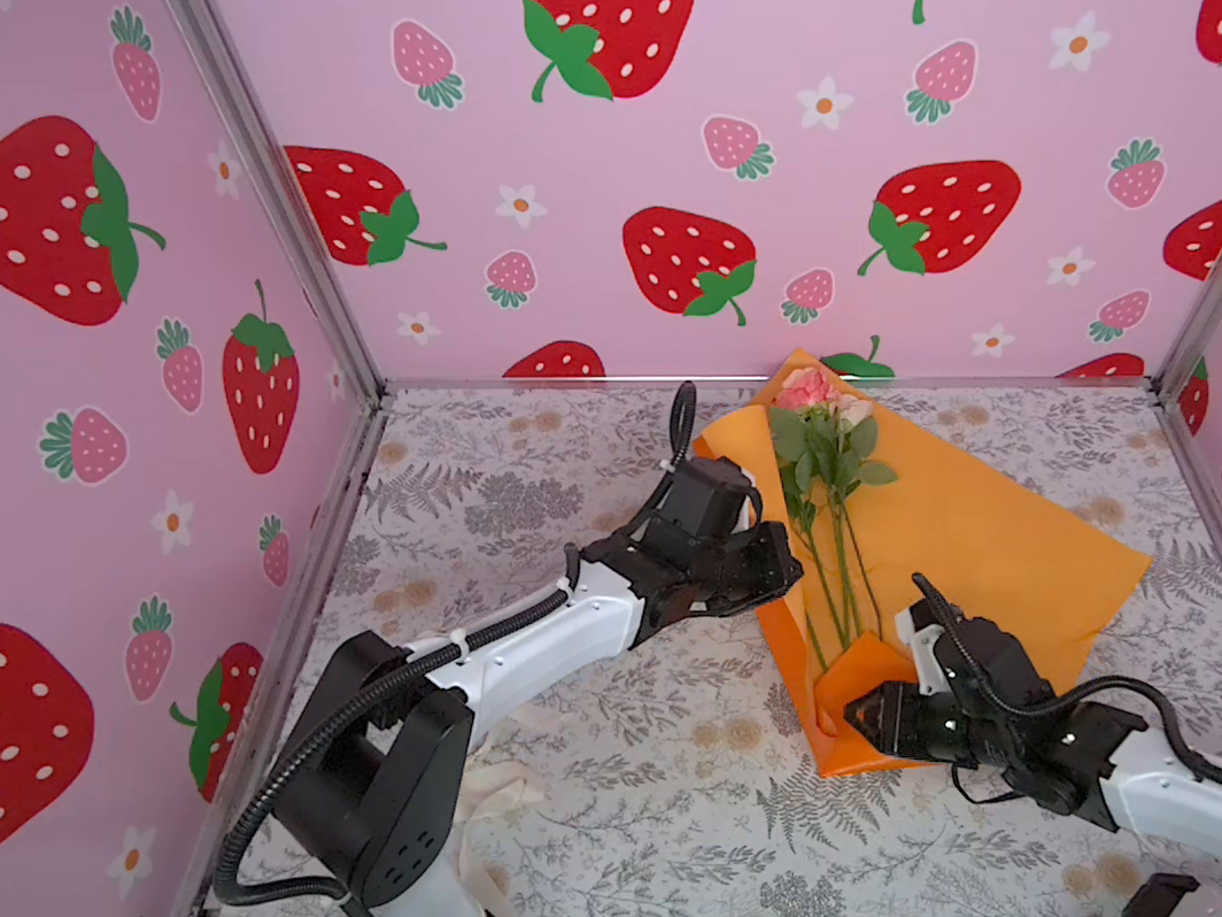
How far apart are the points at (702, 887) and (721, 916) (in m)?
0.031
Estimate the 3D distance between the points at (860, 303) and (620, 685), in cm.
61.2
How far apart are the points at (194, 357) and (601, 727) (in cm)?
57.7
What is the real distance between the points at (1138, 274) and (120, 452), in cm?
119.5
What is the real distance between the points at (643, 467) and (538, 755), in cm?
40.6
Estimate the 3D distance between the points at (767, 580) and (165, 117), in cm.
73.9
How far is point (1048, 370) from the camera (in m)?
1.291
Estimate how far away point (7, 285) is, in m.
0.645
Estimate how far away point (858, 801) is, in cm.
86.0
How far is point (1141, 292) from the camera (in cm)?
116.3
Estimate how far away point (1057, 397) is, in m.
1.238
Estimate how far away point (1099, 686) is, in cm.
66.1
